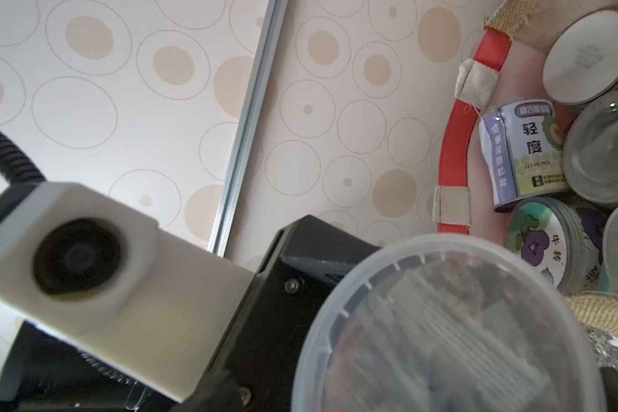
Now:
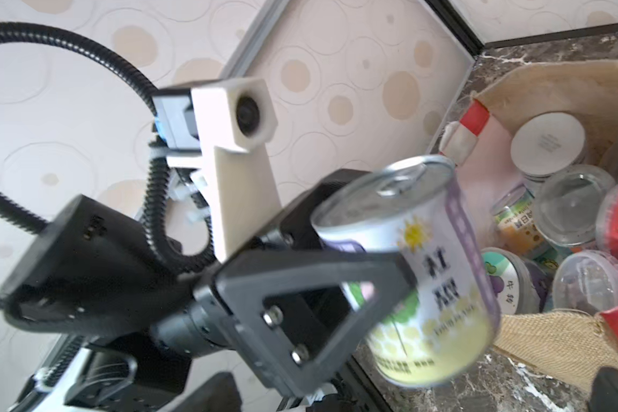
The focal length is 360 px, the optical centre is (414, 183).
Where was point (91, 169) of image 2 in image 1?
[173, 185]
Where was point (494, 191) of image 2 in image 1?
hidden
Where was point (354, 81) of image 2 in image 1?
[385, 34]
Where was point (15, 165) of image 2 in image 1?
[116, 195]
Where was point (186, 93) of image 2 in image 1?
moved
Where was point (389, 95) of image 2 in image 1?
[426, 39]
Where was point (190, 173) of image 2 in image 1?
moved
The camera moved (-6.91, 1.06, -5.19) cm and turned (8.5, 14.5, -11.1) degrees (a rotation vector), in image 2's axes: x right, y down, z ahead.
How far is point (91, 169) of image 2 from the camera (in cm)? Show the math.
Match in image 1: (173, 185)
Lens distortion: small
Corrected for the turn = (173, 185) rotated by (-8.5, -14.5, 11.1) degrees = (10, 177)
Disparity in x = 10 - 91 = -81 px
Pixels from centre = 10 - 414 = -404 px
Depth = (focal length * move right - pixels from centre * move ahead) / disparity = (360 * (-6.91) - (-404) * (-5.19)) / (-81) = (-2487.6 - 2096.76) / (-81) = -4584.36 / (-81) = 56.6 cm
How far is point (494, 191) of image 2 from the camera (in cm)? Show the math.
Match in image 1: hidden, so can't triangulate
Depth by eye: about 45.4 cm
